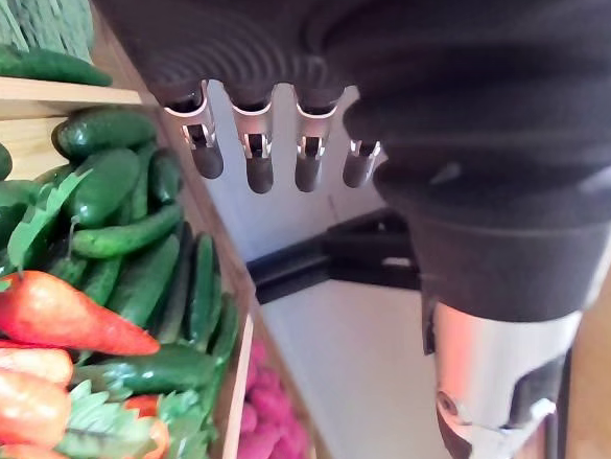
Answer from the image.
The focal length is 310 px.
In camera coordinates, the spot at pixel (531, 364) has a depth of 3 in.
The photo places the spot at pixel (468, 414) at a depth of 4 in.
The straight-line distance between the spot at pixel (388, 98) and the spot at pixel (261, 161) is 4 in.
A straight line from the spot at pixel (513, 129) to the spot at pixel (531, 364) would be 3 in long.
